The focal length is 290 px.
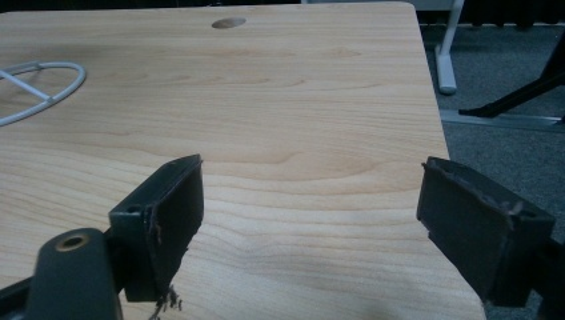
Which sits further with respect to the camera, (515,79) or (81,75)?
(515,79)

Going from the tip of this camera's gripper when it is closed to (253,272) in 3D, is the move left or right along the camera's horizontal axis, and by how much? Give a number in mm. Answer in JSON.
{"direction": "left", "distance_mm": 22}

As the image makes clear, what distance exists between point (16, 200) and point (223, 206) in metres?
0.14

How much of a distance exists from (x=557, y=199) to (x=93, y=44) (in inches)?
46.28

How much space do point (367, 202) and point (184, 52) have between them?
11.27 inches

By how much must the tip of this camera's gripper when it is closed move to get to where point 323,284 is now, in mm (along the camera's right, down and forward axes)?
(9, 47, 12)

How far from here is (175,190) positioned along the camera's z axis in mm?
75

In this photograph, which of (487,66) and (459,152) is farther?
(487,66)

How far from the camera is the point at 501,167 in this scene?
37.05 inches

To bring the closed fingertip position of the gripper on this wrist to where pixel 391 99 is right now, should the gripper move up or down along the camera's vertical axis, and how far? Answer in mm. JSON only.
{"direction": "up", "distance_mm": 54}

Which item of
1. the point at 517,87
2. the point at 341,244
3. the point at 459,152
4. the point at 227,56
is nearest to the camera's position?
the point at 341,244

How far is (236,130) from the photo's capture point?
215mm

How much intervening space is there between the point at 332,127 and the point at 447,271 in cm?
11.5

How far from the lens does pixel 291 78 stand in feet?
0.88

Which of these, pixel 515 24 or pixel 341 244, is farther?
pixel 515 24

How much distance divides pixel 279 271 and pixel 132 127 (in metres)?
0.17

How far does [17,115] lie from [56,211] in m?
0.15

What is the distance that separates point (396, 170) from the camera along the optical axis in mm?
171

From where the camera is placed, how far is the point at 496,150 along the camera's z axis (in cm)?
100.0

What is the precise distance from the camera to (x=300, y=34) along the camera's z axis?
352mm

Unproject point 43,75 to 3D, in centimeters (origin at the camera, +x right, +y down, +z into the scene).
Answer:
(-27.2, -9.6, 32.8)

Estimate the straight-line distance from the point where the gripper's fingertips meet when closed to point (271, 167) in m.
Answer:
0.07

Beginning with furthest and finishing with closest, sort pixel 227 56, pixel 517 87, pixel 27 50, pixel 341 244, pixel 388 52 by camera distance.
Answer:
pixel 517 87
pixel 27 50
pixel 227 56
pixel 388 52
pixel 341 244

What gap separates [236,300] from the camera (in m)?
0.12

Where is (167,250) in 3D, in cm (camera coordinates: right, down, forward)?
(-2.8, 2.2, 7.1)

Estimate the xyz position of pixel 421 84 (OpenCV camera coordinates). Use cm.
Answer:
(11.6, -6.2, 24.0)

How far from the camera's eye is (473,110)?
1.15 m
